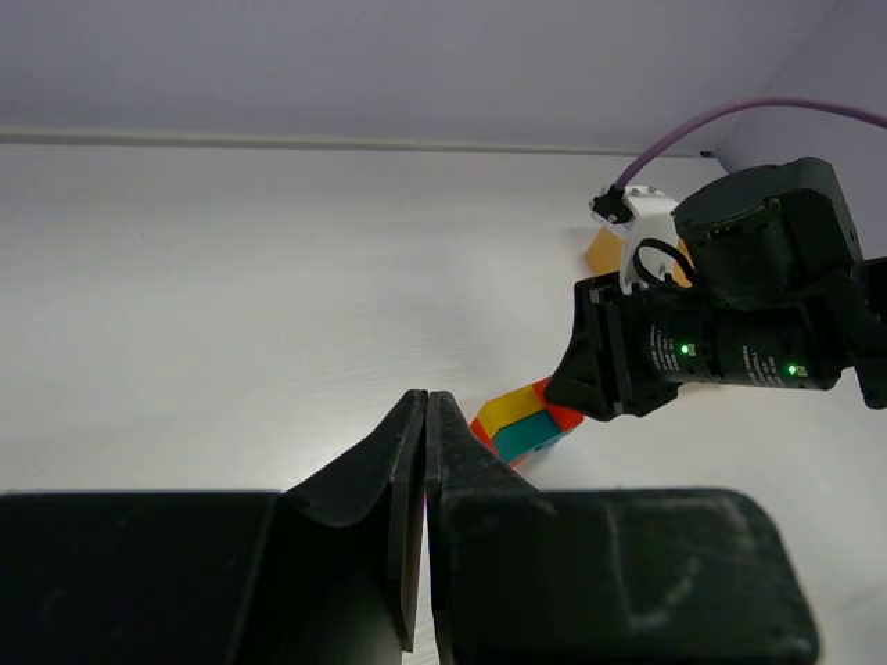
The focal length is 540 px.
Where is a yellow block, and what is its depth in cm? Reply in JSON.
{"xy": [521, 402], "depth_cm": 46.0}
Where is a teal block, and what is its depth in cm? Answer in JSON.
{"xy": [537, 432], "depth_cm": 45.0}
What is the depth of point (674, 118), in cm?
88.2
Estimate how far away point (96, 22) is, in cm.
52.4
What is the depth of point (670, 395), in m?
0.381
